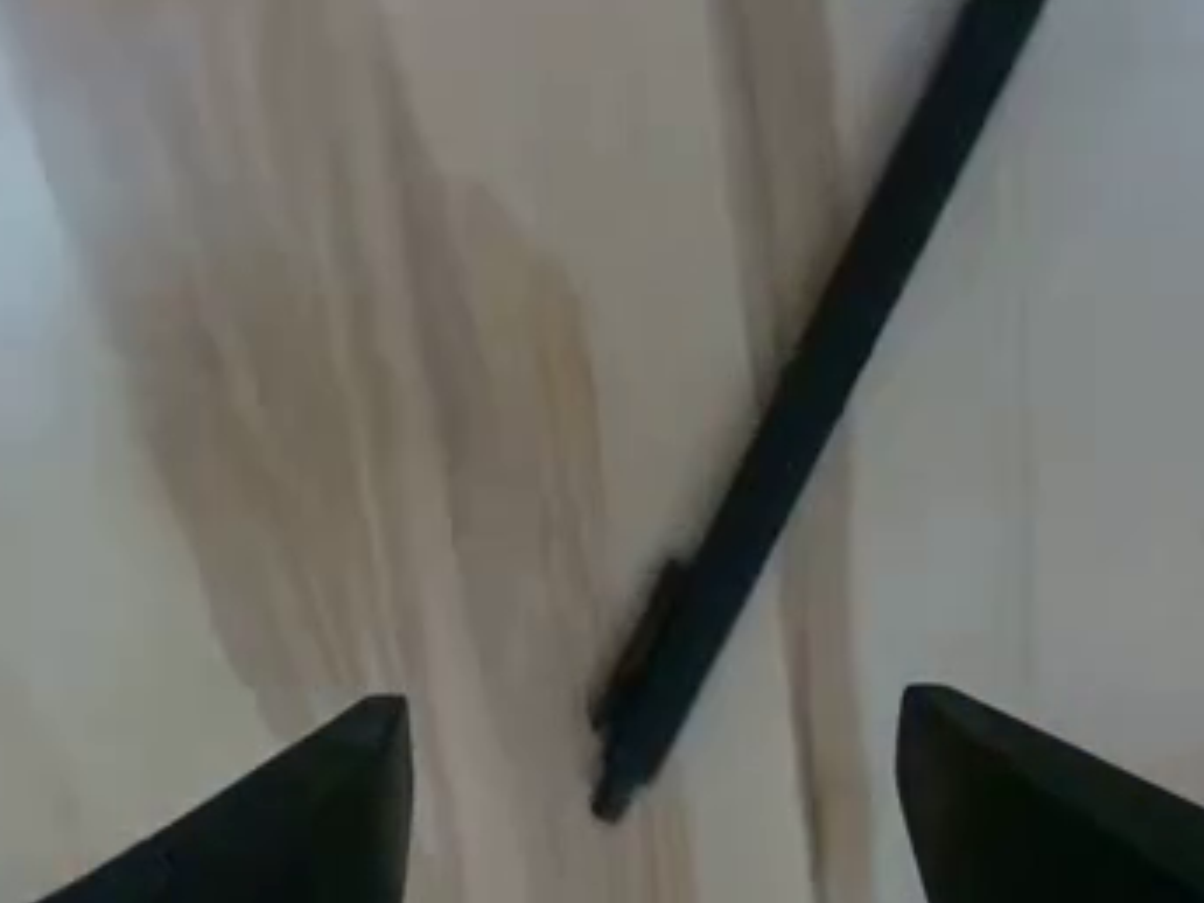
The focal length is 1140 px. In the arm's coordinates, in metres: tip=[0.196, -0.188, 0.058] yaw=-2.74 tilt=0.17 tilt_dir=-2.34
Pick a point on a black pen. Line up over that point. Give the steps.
Black pen: at (701, 586)
Going straight down, the gripper lands at: (548, 550)
Gap right in the image ≈ 0.023 m
Gap up in the image ≈ -0.007 m
Image right, in the arm's axes = (cos(yaw), sin(yaw)) = (cos(-2.74), sin(-2.74)) = (-0.920, -0.391)
Image up, in the arm's axes = (-sin(yaw), cos(yaw)) = (0.391, -0.920)
Move = gap right * image right + gap up * image up = 0.023 * (-0.920, -0.391) + (-0.007) * (0.391, -0.920) = (-0.024, -0.003) m
New position = tip + move = (0.196, -0.188) + (-0.024, -0.003) = (0.172, -0.191) m
Distance to move = sqrt((-0.024)^2 + (-0.003)^2) = 0.024 m
Lined up to begin with (within 0.02 m)? 0.024 >= 0.02, so no
